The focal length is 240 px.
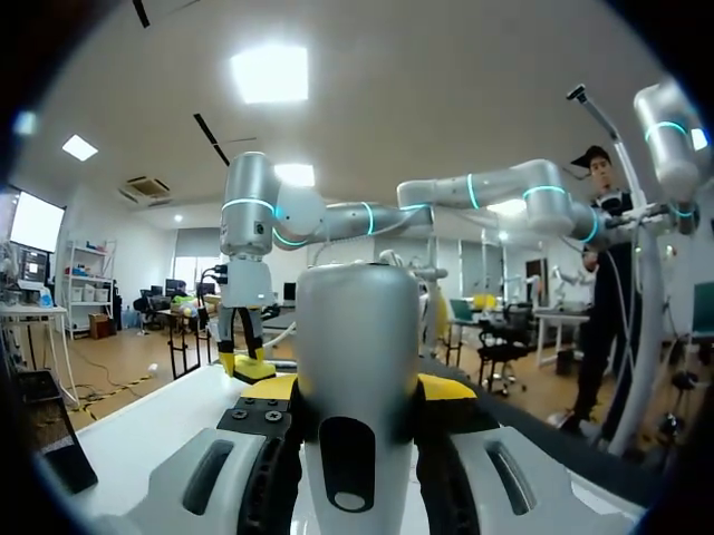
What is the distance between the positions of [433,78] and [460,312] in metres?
2.274

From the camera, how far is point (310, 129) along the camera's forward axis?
2.122 metres

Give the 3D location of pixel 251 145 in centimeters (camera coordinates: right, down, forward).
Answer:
(-130.5, -153.5, 224.7)

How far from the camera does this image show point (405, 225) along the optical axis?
678mm

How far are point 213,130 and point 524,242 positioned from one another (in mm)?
6378

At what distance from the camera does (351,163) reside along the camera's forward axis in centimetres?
283.9

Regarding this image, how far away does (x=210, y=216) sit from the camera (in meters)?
4.189

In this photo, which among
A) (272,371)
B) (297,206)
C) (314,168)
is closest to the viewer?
(272,371)

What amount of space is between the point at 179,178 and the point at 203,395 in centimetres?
382.5

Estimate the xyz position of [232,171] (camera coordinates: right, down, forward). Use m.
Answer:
(-0.236, -0.191, 0.352)

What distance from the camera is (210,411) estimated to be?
27.5 cm

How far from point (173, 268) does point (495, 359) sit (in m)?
6.281

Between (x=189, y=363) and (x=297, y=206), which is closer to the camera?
(x=297, y=206)

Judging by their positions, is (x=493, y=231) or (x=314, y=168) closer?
(x=314, y=168)

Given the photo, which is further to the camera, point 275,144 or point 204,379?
point 275,144

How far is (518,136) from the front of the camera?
1839 mm

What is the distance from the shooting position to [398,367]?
7.8cm

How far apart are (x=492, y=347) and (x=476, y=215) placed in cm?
308.7

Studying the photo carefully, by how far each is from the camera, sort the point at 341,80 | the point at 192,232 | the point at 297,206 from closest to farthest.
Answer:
the point at 297,206, the point at 341,80, the point at 192,232

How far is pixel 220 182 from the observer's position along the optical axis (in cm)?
299.6

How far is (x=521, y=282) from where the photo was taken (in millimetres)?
4535

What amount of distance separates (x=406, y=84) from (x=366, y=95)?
37.6 centimetres

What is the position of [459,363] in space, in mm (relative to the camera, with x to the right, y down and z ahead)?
(1183, 1083, 2589)
